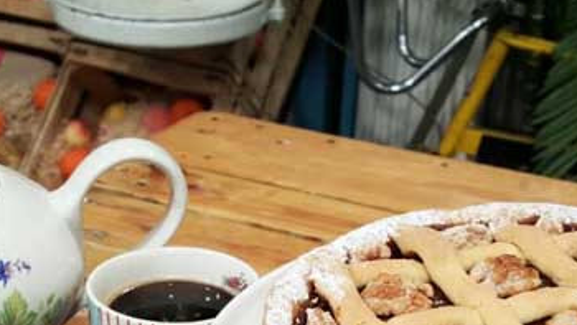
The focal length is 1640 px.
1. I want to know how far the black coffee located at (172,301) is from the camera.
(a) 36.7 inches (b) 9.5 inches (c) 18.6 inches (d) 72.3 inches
(a) 36.7 inches
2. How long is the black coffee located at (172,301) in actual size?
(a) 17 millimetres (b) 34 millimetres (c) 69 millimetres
(c) 69 millimetres
